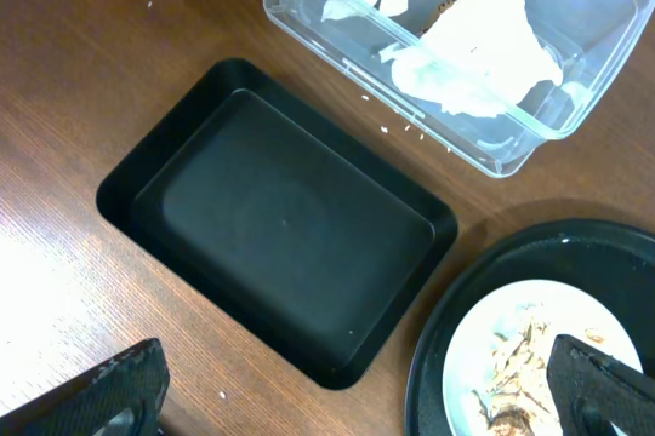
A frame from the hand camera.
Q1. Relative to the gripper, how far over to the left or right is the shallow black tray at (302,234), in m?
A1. left by 0.056

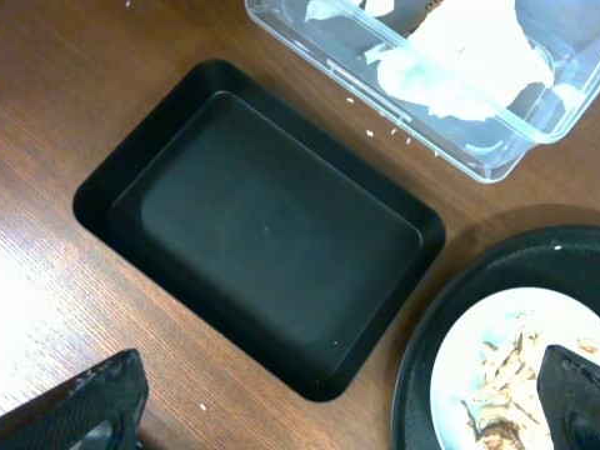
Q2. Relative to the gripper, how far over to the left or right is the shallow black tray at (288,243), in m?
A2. left by 0.053

